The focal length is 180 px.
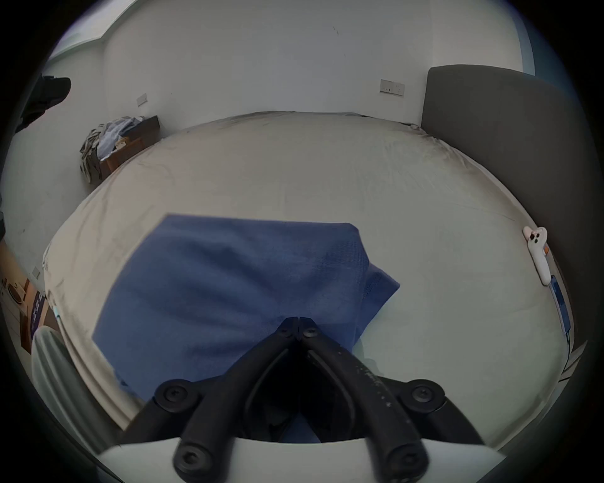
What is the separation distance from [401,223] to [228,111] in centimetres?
149.6

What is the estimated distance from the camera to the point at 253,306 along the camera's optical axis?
0.438ft

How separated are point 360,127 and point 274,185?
651mm

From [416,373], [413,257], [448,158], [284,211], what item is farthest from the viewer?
[448,158]

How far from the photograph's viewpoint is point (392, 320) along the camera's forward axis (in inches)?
5.27

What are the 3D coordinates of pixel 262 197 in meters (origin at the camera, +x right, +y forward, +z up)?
(-0.059, 0.258, 0.066)

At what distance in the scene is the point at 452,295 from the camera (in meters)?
0.14

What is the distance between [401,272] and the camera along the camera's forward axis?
16.6 cm

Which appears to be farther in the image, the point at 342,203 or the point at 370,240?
the point at 342,203

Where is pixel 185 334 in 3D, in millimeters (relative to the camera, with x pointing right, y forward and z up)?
(-95, 112, -75)

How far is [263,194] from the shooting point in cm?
26.5

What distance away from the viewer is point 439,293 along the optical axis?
145 millimetres

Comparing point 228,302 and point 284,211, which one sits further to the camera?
point 284,211

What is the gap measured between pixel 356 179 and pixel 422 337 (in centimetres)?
26.4

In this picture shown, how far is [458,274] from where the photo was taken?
6.17 inches

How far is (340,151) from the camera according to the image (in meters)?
0.40

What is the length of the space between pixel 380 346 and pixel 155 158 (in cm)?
91.5

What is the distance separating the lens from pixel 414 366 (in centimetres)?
10.3

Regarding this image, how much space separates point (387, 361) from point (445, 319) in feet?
0.24

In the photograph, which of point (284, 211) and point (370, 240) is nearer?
point (370, 240)

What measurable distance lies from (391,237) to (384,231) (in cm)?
1.2

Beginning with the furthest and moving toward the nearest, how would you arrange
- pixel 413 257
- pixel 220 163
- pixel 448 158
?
pixel 448 158 > pixel 220 163 > pixel 413 257

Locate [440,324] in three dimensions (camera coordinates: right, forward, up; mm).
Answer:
(130, 123, -77)
